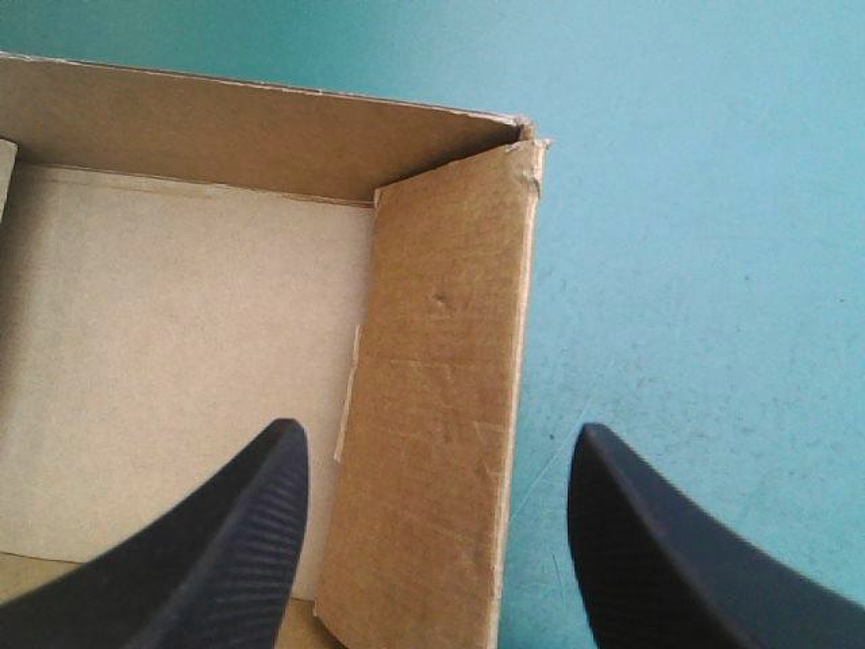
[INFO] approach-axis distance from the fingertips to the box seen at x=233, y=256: 7.4 inches
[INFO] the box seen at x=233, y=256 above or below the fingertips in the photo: above
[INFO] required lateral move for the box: left
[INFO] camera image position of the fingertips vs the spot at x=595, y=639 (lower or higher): higher
